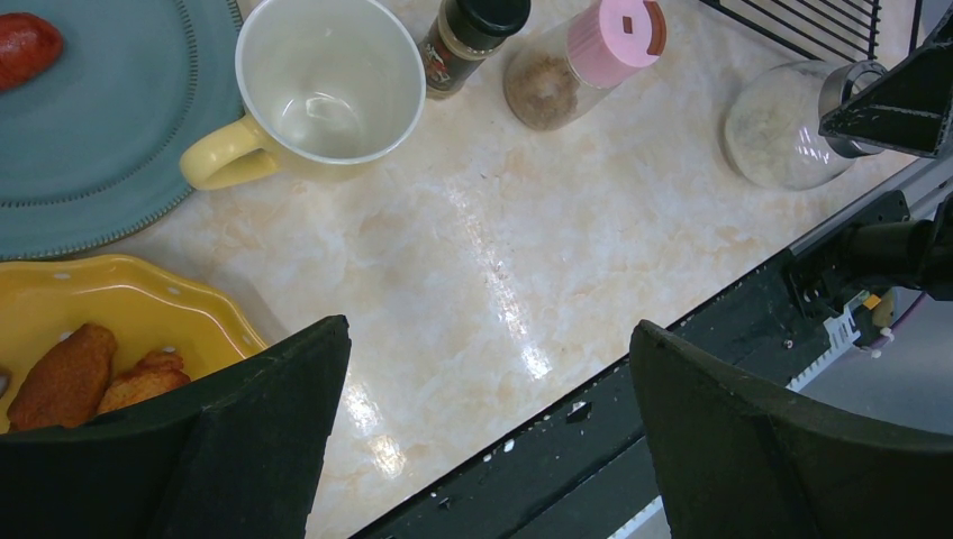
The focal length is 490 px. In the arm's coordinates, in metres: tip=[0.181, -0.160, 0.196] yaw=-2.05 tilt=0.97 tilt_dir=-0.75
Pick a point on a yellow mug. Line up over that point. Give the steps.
Yellow mug: at (328, 67)
Spot straight below the gripper: (381, 311)
Gap right in the image: about -0.041 m
Gap up in the image: about 0.139 m
Image right, in the arm's axes = (cos(yaw), sin(yaw)) = (cos(-2.05), sin(-2.05)) = (-0.461, -0.887)
Image up, in the arm's axes = (-sin(yaw), cos(yaw)) = (0.887, -0.461)
Move = gap right * image right + gap up * image up = -0.041 * (-0.461, -0.887) + 0.139 * (0.887, -0.461) = (0.142, -0.028) m
Goal = tip + move = (0.181, -0.160) + (0.142, -0.028) = (0.323, -0.188) m
Length of the move = sqrt(0.142^2 + (-0.028)^2) = 0.145 m
Lined up to begin with (within 0.02 m)? 0.145 >= 0.02, so no
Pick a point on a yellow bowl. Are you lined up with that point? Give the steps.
Yellow bowl: at (163, 311)
Spot straight below the gripper: (381, 311)
Gap right in the image: about -0.123 m
Gap up in the image: about 0.001 m
Image right, in the arm's axes = (cos(yaw), sin(yaw)) = (cos(-2.05), sin(-2.05)) = (-0.461, -0.887)
Image up, in the arm's axes = (-sin(yaw), cos(yaw)) = (0.887, -0.461)
Move = gap right * image right + gap up * image up = -0.123 * (-0.461, -0.887) + 0.001 * (0.887, -0.461) = (0.058, 0.109) m
Goal = tip + move = (0.181, -0.160) + (0.058, 0.109) = (0.239, -0.051) m
Length of the move = sqrt(0.058^2 + 0.109^2) = 0.123 m
Lined up (within 0.02 m)? 0.123 >= 0.02, so no
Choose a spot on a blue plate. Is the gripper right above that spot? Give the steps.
Blue plate: at (103, 120)
Spot straight below the gripper: (381, 311)
Gap right in the image: about -0.154 m
Gap up in the image: about 0.104 m
Image right, in the arm's axes = (cos(yaw), sin(yaw)) = (cos(-2.05), sin(-2.05)) = (-0.461, -0.887)
Image up, in the arm's axes = (-sin(yaw), cos(yaw)) = (0.887, -0.461)
Move = gap right * image right + gap up * image up = -0.154 * (-0.461, -0.887) + 0.104 * (0.887, -0.461) = (0.163, 0.089) m
Goal = tip + move = (0.181, -0.160) + (0.163, 0.089) = (0.344, -0.071) m
Length of the move = sqrt(0.163^2 + 0.089^2) = 0.186 m
Lined up (within 0.02 m)? 0.186 >= 0.02, so no
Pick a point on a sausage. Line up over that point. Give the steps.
Sausage: at (30, 39)
Spot straight below the gripper: (381, 311)
Gap right in the image: about -0.176 m
Gap up in the image: about 0.133 m
Image right, in the arm's axes = (cos(yaw), sin(yaw)) = (cos(-2.05), sin(-2.05)) = (-0.461, -0.887)
Image up, in the arm's axes = (-sin(yaw), cos(yaw)) = (0.887, -0.461)
Move = gap right * image right + gap up * image up = -0.176 * (-0.461, -0.887) + 0.133 * (0.887, -0.461) = (0.199, 0.095) m
Goal = tip + move = (0.181, -0.160) + (0.199, 0.095) = (0.380, -0.065) m
Length of the move = sqrt(0.199^2 + 0.095^2) = 0.221 m
Lined up to begin with (within 0.02 m)? 0.221 >= 0.02, so no
